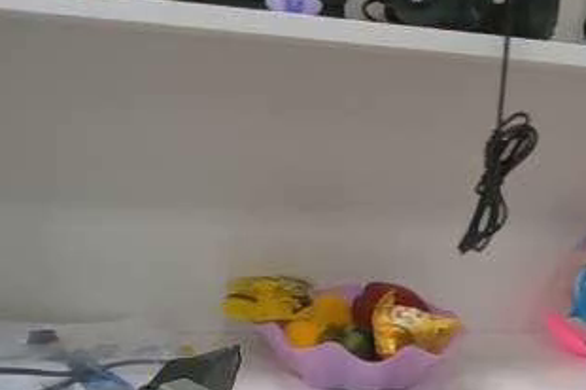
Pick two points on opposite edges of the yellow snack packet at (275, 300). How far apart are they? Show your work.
True size ≈ 8.8 cm
Edge pixels: (224, 300), (312, 300)
Apparent size = 312 - 224 = 88 px
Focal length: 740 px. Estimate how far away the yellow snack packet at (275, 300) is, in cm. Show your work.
Distance = focal length × true size / apparent size = 740 × 8.8 / 88 = 74.0 cm
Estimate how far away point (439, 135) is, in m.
0.869
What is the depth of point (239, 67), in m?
0.797
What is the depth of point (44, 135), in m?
0.761
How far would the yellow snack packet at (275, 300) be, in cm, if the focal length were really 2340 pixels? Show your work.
Distance = focal length × true size / apparent size = 2340 × 8.8 / 88 = 234.0 cm
